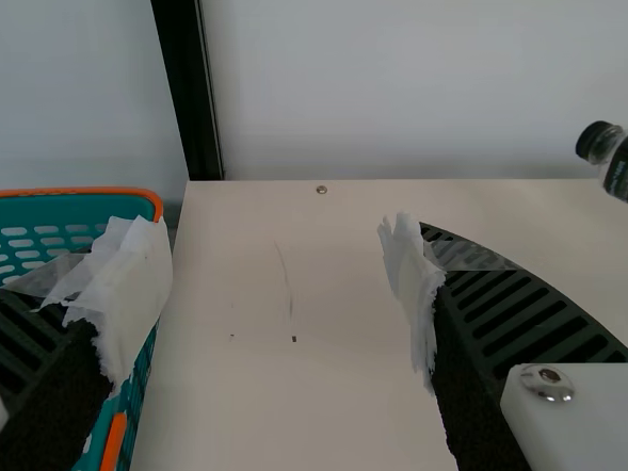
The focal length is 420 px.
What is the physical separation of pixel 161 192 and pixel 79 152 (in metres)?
0.118

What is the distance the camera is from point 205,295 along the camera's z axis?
16.61 inches

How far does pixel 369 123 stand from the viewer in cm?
54.7

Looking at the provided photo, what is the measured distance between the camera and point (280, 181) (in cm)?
54.1

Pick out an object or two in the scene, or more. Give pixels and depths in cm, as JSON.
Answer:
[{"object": "basket", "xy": [74, 193], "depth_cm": 44.8}]

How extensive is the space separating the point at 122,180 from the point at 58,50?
0.184 m

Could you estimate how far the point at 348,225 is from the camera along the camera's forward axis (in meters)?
0.495

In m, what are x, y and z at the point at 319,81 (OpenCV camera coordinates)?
(0.006, -0.187, 0.503)

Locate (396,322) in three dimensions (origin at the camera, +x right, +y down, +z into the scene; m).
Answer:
(0.081, 0.086, 0.415)

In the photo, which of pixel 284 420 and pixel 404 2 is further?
pixel 404 2

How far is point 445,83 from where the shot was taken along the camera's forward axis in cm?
51.5

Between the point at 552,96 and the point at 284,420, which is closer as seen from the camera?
the point at 284,420

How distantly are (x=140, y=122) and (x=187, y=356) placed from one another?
0.316 meters

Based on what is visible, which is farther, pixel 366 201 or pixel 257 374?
pixel 366 201

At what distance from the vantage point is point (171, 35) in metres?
0.403

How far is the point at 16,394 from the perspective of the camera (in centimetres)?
7.2

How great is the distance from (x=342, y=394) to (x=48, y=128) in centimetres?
48.9

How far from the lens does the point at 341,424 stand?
1.146ft
